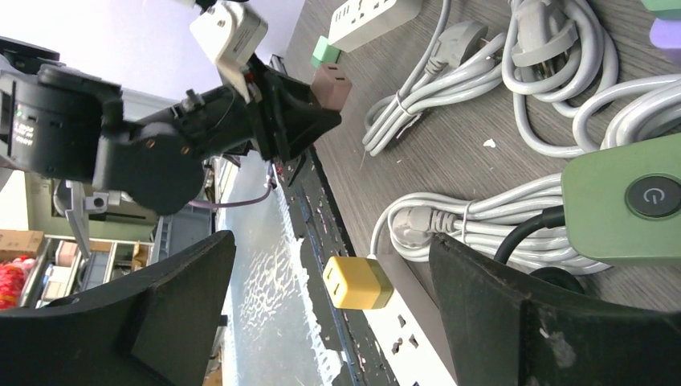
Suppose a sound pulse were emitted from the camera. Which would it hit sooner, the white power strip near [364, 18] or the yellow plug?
the yellow plug
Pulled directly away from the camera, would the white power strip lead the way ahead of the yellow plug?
yes
